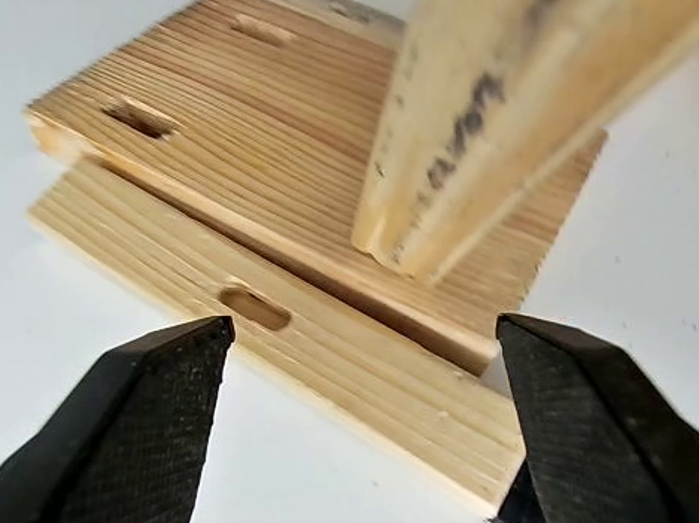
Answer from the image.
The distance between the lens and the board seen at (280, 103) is 229 mm.
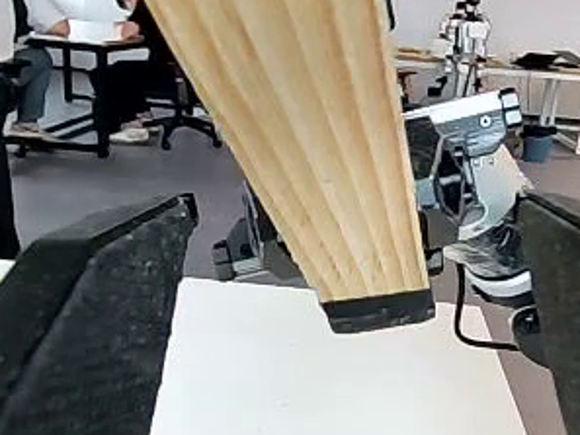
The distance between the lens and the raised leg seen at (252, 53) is 86 mm.
